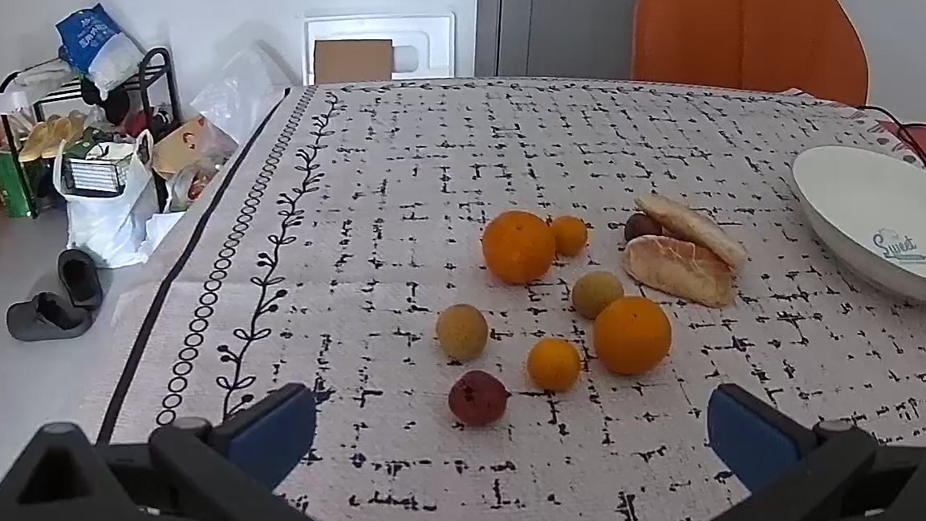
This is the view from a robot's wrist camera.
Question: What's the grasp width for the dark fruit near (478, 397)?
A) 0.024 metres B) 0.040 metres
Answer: A)

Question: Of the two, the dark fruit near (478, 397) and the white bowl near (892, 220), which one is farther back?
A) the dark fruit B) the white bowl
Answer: B)

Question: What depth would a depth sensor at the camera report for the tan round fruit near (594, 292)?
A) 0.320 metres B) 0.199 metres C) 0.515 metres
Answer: A)

